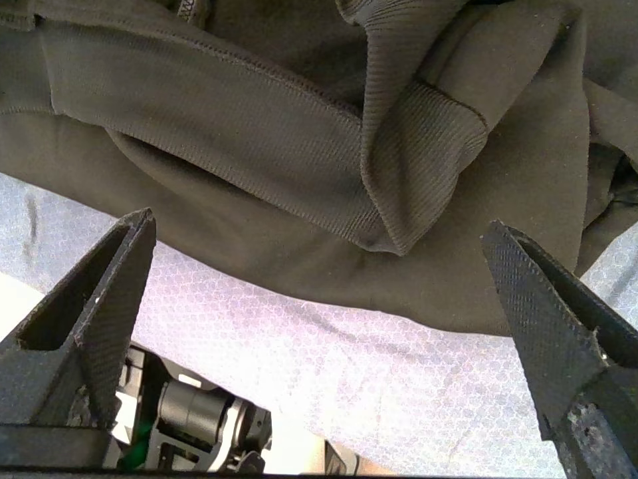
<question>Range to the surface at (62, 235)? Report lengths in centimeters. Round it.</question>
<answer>32</answer>
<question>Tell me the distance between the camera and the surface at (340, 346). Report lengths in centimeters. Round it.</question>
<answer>28</answer>
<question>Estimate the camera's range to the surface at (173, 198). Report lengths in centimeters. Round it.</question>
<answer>24</answer>
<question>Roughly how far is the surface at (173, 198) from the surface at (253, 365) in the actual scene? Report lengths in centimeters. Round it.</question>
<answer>14</answer>
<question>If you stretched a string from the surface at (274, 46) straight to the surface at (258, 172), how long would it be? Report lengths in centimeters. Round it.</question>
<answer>8</answer>
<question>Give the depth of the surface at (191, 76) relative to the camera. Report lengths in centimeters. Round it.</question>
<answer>20</answer>
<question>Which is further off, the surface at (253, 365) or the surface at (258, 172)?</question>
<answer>surface at (253, 365)</answer>
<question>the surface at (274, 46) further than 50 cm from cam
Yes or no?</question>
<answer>no</answer>
